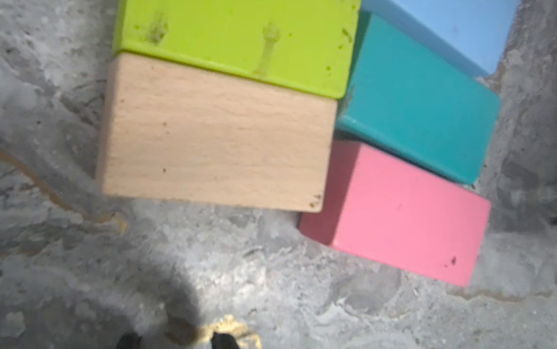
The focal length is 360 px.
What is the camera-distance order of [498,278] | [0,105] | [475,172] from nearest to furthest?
[0,105], [475,172], [498,278]

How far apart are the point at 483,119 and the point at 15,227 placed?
0.471 ft

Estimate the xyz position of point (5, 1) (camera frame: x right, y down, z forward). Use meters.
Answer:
(-0.060, -0.036, 0.065)

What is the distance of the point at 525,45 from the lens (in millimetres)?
168

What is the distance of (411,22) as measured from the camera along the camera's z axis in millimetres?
117

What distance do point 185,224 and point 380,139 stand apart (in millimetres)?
61

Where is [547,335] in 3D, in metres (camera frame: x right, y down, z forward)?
(0.114, 0.066, 0.204)

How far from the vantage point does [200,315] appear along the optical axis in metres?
0.104

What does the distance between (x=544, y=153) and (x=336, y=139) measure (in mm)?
109

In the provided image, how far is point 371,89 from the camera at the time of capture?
111mm

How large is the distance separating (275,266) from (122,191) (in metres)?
0.059

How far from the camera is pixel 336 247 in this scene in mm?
111

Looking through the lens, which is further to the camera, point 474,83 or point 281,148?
point 474,83

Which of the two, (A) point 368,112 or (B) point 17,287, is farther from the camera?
(A) point 368,112

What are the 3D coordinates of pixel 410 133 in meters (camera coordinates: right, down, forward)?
(0.037, -0.012, 0.121)

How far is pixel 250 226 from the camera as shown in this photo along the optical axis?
0.110 meters

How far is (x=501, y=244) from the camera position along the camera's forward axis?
177mm

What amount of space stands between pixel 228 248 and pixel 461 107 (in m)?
0.085

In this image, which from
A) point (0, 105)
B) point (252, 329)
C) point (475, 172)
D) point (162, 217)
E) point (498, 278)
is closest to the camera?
point (0, 105)

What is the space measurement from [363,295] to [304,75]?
78 mm

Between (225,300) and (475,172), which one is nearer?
(225,300)

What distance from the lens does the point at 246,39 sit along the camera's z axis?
0.087 metres

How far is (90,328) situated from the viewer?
86mm
